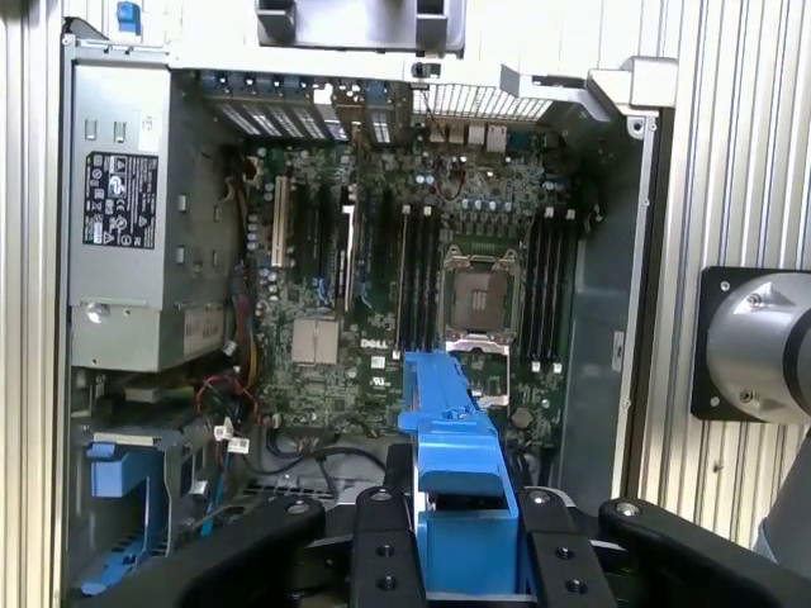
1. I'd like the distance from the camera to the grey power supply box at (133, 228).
0.349 m
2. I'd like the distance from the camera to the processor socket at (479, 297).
0.501 m
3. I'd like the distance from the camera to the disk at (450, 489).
0.114 m
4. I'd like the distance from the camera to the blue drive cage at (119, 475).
0.368 m
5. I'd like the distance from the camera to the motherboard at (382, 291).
0.501 m
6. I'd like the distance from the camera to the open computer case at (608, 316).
0.409 m
